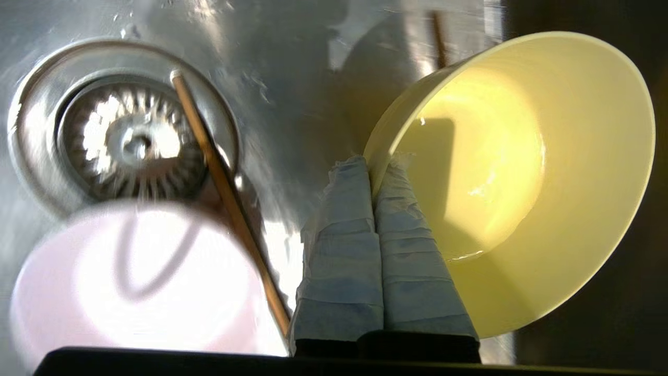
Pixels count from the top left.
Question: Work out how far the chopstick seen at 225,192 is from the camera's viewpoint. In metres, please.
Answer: 0.211 metres

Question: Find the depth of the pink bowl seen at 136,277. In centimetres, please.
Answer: 18.8 centimetres

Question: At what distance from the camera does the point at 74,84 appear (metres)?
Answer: 0.174 metres

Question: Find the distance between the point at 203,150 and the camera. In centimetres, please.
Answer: 19.6 centimetres

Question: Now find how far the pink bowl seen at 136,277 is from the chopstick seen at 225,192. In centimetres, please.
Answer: 6.8 centimetres

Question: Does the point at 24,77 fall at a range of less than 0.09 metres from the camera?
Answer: no

